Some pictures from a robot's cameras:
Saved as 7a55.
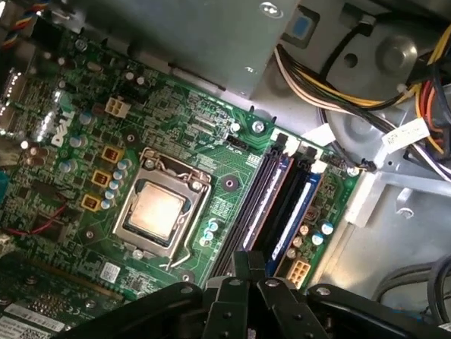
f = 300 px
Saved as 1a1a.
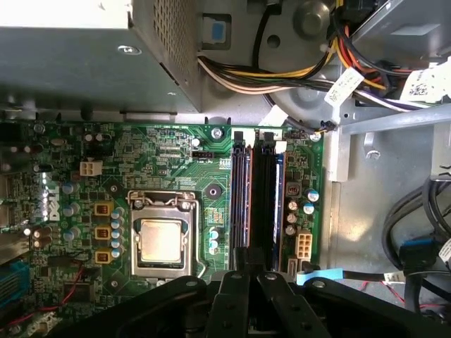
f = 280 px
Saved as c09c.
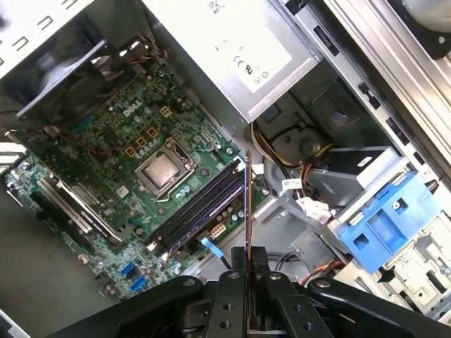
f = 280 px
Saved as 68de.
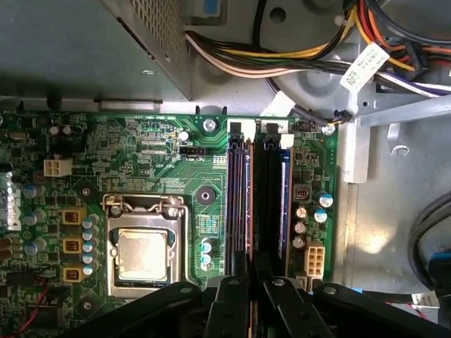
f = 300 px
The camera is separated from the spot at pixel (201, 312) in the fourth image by 102mm.
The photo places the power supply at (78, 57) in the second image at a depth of 83mm.
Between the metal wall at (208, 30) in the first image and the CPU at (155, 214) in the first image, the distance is 132mm.
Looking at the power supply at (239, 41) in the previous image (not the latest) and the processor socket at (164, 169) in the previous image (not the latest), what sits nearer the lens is the power supply.
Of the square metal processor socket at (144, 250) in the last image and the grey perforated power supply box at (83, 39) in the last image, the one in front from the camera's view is the grey perforated power supply box.
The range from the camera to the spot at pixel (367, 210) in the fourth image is 202mm.
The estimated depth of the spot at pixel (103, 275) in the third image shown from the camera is 358mm.
